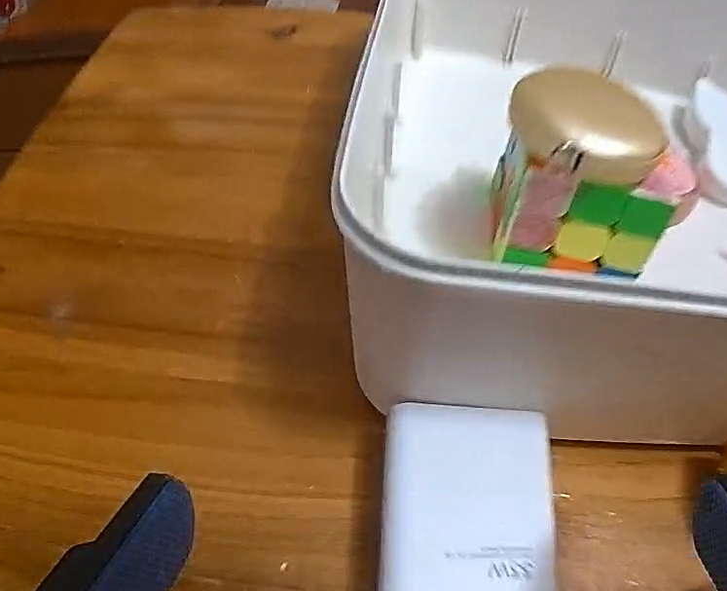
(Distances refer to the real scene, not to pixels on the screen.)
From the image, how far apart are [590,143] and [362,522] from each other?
0.419ft

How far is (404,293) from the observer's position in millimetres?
117

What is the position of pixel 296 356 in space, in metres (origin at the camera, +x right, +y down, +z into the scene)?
(-0.022, 0.020, 0.195)

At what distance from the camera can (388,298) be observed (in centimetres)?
12.2

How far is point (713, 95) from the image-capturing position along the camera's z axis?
0.910 feet

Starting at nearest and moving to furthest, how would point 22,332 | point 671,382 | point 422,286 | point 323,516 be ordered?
point 422,286
point 671,382
point 323,516
point 22,332

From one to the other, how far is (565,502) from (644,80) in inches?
10.02

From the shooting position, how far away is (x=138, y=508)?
93 millimetres

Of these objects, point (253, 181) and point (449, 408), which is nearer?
point (449, 408)

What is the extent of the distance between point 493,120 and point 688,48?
0.431ft

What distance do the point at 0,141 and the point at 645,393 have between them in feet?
3.32

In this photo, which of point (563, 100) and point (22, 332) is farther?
point (22, 332)

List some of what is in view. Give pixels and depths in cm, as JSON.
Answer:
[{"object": "low wooden cabinet", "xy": [85, 8], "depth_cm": 71.5}]

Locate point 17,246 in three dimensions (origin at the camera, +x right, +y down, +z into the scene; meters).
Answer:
(-0.145, -0.021, 0.219)

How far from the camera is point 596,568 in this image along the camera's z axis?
6.06 inches

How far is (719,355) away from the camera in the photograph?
0.402 ft

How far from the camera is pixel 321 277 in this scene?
21.5 cm

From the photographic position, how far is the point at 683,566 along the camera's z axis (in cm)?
15.3
